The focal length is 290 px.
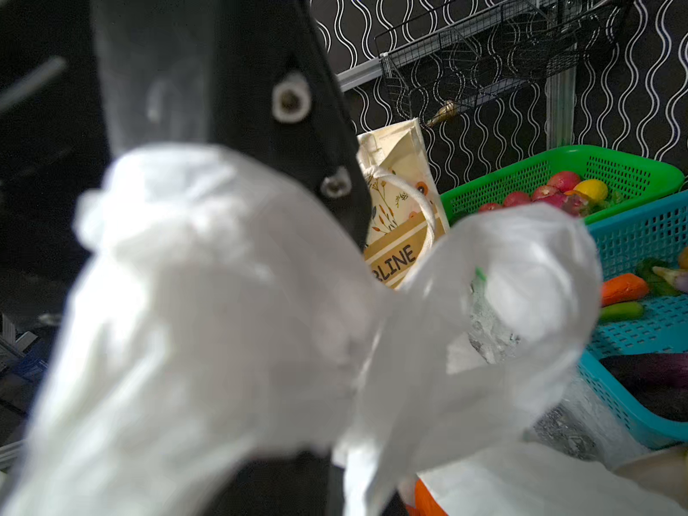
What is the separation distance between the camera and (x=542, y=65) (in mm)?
486

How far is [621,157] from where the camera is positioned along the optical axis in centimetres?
54.1

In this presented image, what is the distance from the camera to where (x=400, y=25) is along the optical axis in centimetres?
53.5

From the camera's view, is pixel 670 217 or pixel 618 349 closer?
pixel 618 349

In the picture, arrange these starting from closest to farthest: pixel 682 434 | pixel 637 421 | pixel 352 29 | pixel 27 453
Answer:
pixel 27 453
pixel 682 434
pixel 637 421
pixel 352 29

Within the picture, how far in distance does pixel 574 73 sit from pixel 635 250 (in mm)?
389

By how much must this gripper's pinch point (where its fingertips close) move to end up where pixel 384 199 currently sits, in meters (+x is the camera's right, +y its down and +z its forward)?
(0.065, -0.138, 0.372)

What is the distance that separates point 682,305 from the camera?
0.390 m

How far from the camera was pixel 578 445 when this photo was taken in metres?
0.326

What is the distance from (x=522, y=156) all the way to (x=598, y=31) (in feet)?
0.792

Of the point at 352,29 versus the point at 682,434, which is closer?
the point at 682,434

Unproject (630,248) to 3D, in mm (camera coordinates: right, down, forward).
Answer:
(436, -13, 429)

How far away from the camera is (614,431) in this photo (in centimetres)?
32.2

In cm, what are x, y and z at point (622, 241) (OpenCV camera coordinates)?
(42.1, -2.4, 42.6)

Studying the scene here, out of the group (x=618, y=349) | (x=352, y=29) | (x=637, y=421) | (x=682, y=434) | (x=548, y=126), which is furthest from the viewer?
(x=548, y=126)

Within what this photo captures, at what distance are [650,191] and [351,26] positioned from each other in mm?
606

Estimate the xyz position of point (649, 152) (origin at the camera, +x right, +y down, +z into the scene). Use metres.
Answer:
(0.550, -0.179, 0.503)

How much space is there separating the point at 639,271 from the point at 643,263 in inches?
0.52

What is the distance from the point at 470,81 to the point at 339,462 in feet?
2.344

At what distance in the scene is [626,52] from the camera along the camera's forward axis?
0.485 meters

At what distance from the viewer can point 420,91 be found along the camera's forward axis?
596 millimetres

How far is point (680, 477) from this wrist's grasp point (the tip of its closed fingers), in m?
0.395

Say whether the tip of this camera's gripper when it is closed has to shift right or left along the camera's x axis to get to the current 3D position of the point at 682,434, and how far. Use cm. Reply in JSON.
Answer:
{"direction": "right", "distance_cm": 26.5}

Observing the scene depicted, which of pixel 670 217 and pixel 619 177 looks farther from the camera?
pixel 619 177

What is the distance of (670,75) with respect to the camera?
438 millimetres

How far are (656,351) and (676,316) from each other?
0.068 m

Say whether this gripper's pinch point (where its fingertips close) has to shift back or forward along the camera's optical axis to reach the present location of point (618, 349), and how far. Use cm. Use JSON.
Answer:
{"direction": "forward", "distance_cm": 28.4}
